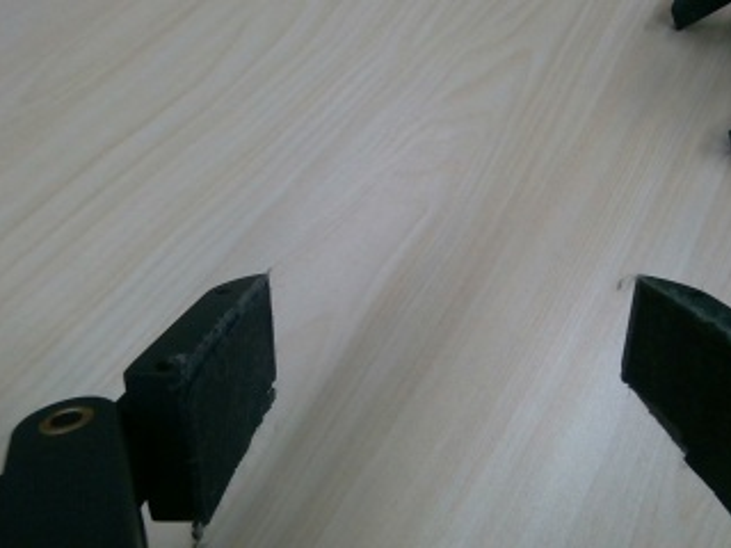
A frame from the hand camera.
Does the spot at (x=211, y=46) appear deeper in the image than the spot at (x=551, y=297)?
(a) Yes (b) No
a
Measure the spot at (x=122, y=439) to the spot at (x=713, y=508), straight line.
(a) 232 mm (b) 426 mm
a
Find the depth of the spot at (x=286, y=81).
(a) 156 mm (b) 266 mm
b
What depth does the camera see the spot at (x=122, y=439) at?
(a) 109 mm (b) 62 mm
b
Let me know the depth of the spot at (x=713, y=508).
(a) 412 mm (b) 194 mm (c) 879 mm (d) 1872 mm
b
